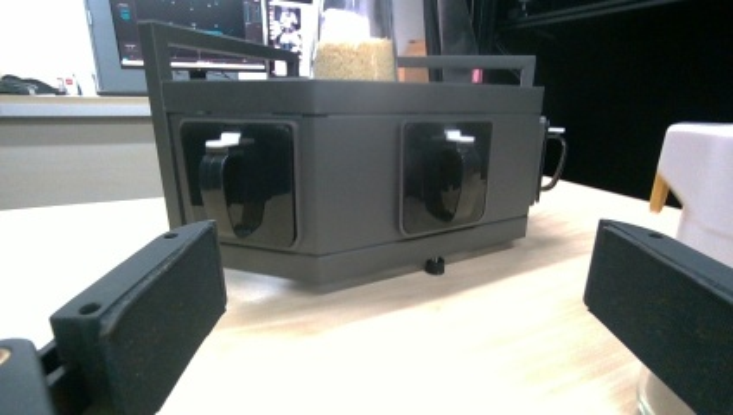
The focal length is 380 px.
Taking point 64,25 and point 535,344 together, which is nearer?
point 535,344

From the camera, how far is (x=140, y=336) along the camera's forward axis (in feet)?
0.21

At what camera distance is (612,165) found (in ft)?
4.13

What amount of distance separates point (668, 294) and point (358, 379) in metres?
0.14

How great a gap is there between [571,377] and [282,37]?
1.98m

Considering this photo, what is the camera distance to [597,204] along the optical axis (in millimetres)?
511

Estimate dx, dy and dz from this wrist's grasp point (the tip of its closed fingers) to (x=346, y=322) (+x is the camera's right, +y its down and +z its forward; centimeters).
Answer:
(-2.1, 6.1, 11.3)

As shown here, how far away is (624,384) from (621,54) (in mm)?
1370

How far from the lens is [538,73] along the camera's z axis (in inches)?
59.10

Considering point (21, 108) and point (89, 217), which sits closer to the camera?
point (89, 217)

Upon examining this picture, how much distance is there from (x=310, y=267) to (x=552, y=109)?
1.50m

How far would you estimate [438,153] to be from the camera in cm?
26.0

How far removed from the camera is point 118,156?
142.0 cm

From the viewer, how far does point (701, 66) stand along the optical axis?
101.7cm

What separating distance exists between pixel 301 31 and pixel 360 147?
1868mm

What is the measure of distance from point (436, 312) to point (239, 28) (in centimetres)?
193.5

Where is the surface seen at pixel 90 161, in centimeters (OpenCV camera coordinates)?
(-102.3, -17.5, 138.5)

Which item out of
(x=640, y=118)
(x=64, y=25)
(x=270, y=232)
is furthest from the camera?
(x=64, y=25)

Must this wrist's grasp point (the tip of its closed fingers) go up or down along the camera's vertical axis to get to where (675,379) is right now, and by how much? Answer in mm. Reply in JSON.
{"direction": "down", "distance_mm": 25}

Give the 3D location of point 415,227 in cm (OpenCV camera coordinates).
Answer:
(3.6, 1.3, 27.1)

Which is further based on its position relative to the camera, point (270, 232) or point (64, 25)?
point (64, 25)

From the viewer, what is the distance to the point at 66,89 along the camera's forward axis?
4.632 feet

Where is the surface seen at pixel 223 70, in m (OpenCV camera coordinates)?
(-0.692, -0.674, 1.818)

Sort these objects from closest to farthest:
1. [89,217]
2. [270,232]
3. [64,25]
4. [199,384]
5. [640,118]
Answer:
[199,384]
[270,232]
[89,217]
[640,118]
[64,25]

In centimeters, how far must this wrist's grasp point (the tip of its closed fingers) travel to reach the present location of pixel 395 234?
15.7

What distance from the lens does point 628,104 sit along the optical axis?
1197mm

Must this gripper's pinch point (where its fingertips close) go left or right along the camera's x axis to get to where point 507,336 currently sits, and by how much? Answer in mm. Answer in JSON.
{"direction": "right", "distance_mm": 71}
